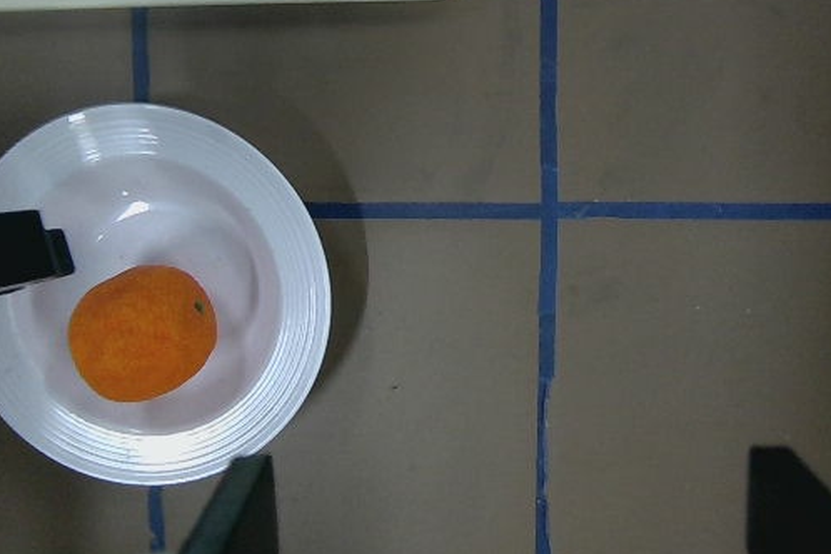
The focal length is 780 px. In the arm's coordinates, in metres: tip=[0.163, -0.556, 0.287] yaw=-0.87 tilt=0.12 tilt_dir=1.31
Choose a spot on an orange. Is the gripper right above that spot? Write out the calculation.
Orange: pixel (142, 326)
Where the gripper would land: (506, 274)
Offset right in the picture: about -0.194 m
Offset up in the picture: about -0.016 m
Picture right, in the arm's axes = (cos(yaw), sin(yaw)) = (cos(-0.87), sin(-0.87)) = (0.645, -0.764)
Picture up, in the arm's axes = (-sin(yaw), cos(yaw)) = (0.764, 0.645)
Move = offset right * picture right + offset up * picture up = -0.194 * (0.645, -0.764) + (-0.016) * (0.764, 0.645) = (-0.137, 0.138) m
Target = tip + move = (0.163, -0.556) + (-0.137, 0.138) = (0.026, -0.418) m
Distance to move = sqrt((-0.137)^2 + 0.138^2) = 0.194 m
Lined up (within 0.02 m)? 0.194 >= 0.02, so no
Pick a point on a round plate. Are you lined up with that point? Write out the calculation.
Round plate: pixel (142, 184)
Where the gripper would land: (506, 274)
Offset right in the picture: about -0.212 m
Offset up in the picture: about 0.060 m
Picture right, in the arm's axes = (cos(yaw), sin(yaw)) = (cos(-0.87), sin(-0.87)) = (0.645, -0.764)
Picture up, in the arm's axes = (-sin(yaw), cos(yaw)) = (0.764, 0.645)
Move = offset right * picture right + offset up * picture up = -0.212 * (0.645, -0.764) + 0.060 * (0.764, 0.645) = (-0.091, 0.201) m
Target = tip + move = (0.163, -0.556) + (-0.091, 0.201) = (0.072, -0.355) m
Distance to move = sqrt((-0.091)^2 + 0.201^2) = 0.221 m
Lined up (within 0.02 m)? 0.221 >= 0.02, so no
